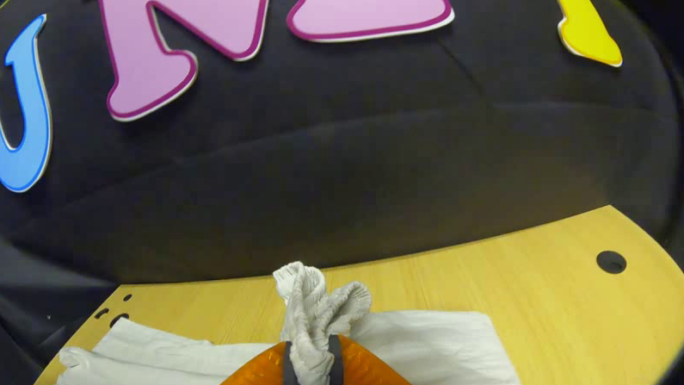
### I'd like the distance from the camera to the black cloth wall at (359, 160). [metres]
0.303 m

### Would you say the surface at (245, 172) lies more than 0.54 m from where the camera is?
nope

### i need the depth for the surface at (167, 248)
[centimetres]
38.2 cm

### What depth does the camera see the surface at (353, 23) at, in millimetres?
212 mm

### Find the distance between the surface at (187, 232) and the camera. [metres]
0.358 m

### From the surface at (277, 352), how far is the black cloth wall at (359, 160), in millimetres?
237 mm

